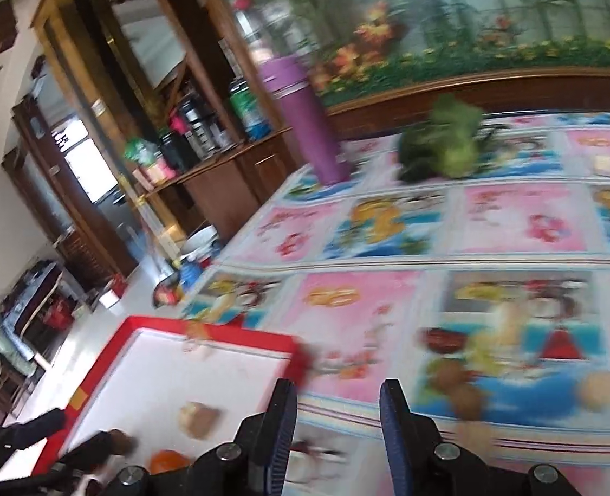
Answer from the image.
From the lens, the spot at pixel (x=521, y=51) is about 86.8 cm away.
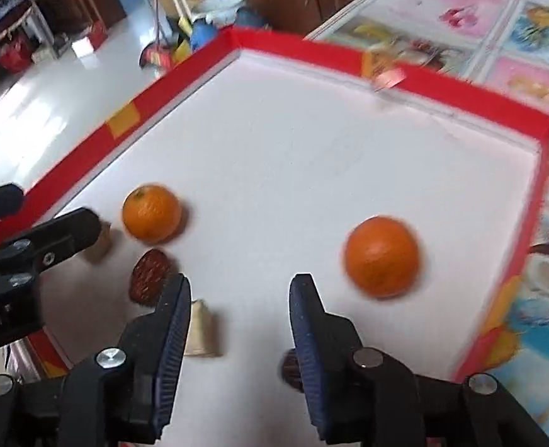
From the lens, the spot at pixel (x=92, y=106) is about 205.9 cm away.
